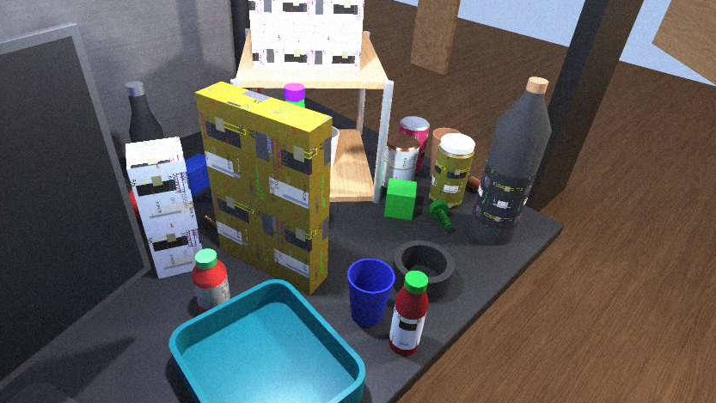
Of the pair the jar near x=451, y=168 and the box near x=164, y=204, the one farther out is the jar.
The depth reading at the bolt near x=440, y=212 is 887 mm.
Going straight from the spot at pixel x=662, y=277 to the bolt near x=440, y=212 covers 1619 mm.
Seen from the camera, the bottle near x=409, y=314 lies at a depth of 592 mm.
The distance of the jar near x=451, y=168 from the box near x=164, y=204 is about 528 mm.
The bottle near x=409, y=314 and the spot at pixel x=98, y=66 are 870 mm apart.
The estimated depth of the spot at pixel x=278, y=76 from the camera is 782 mm.
